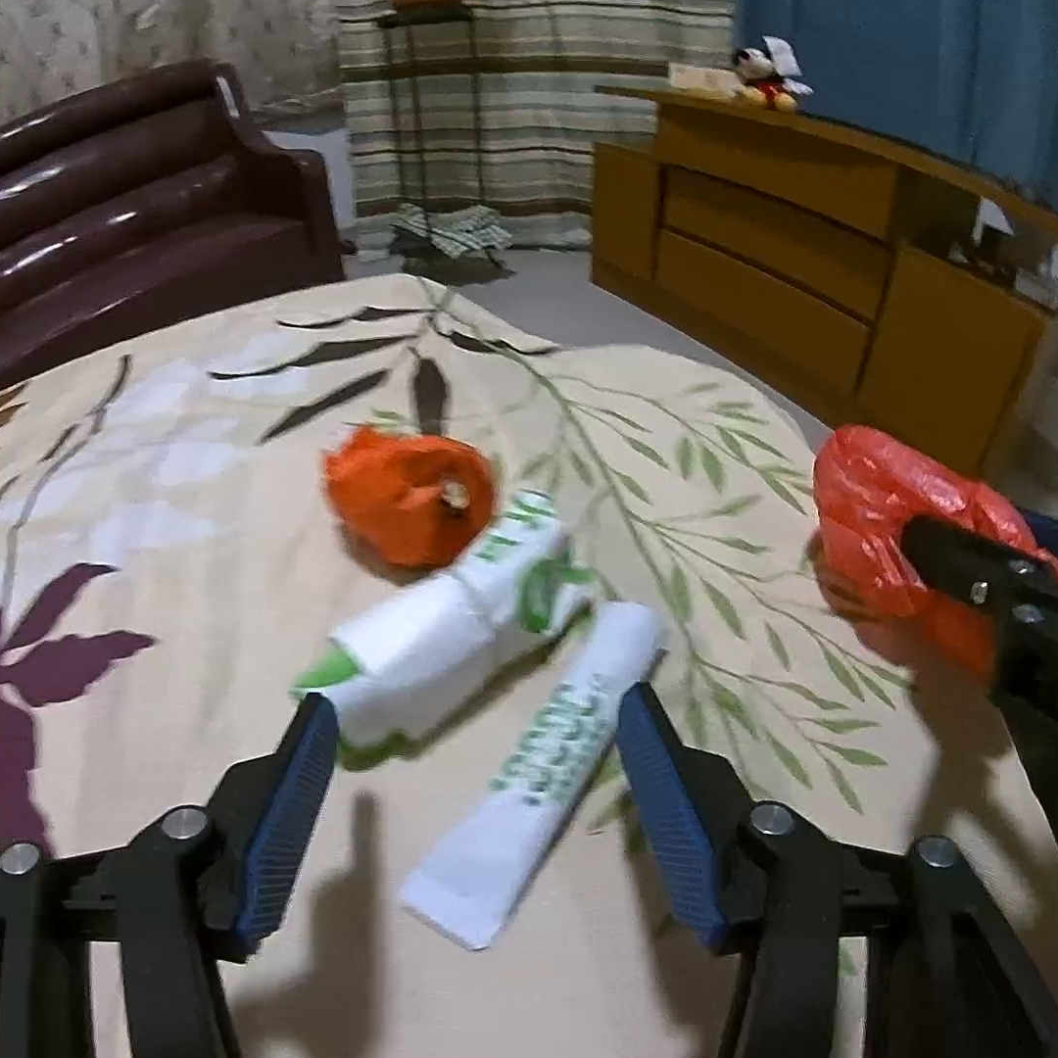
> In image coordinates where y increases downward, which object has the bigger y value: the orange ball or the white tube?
The white tube
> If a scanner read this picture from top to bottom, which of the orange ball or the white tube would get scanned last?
The white tube
